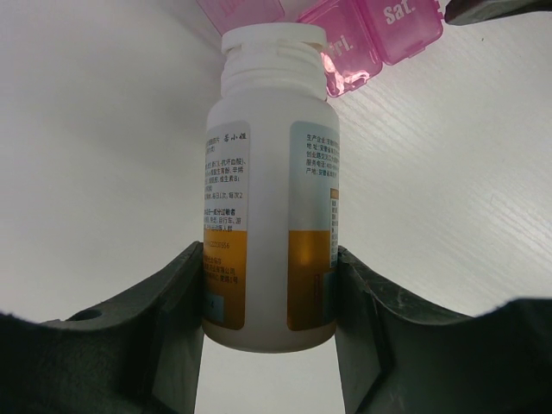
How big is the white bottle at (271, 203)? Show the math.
Physical size ≈ 10.6 cm
Edge pixels: (269, 352), (274, 23)
Size in the image = √((274 - 269)² + (352 - 23)²) = 329 px
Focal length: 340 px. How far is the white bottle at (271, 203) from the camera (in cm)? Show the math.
Depth = focal length × physical size / size in the image = 340 × 10.6 / 329 = 11.0 cm
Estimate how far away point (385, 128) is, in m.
0.186
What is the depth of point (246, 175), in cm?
10.7
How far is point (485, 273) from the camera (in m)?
0.229
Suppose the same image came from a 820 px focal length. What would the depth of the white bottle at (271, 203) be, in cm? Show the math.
Depth = focal length × physical size / size in the image = 820 × 10.6 / 329 = 26.4 cm
